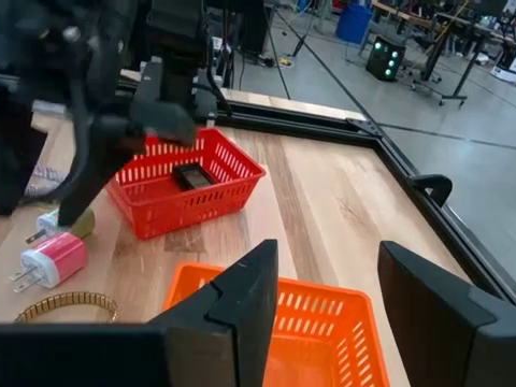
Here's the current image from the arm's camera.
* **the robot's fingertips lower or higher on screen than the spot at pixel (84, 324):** Higher.
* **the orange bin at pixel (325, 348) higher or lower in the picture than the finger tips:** Lower.
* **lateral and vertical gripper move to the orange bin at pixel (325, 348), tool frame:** 1 centimeter to the right and 17 centimeters down.
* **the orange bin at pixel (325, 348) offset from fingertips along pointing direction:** 13 centimeters.
